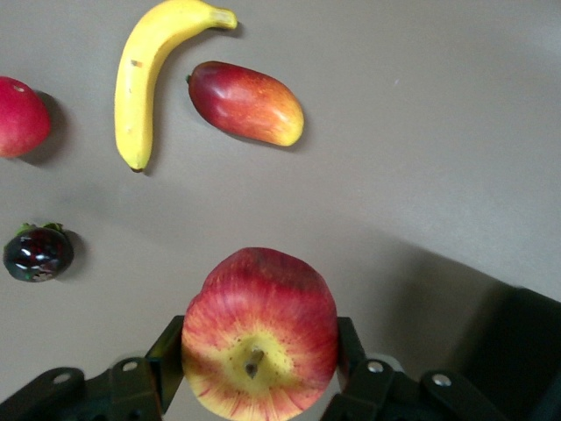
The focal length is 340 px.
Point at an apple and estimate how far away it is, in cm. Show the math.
Pixel: (259, 333)
Edge pixels: (182, 334), (337, 334)
Apparent span = 337 - 182 = 155 px
Real span ≈ 6.2 cm
Depth = focal length * real span / apparent span = 340 * 6.2 / 155 = 13.6 cm
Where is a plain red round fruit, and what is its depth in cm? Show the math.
Pixel: (24, 114)
Edge pixels: (25, 84), (25, 153)
Apparent span = 153 - 84 = 69 px
Real span ≈ 6.8 cm
Depth = focal length * real span / apparent span = 340 * 6.8 / 69 = 33.5 cm
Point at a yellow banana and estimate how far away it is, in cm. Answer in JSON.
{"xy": [173, 21], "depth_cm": 33.2}
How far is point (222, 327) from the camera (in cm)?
12.9
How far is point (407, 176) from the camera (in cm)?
37.6
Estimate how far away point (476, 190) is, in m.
0.376
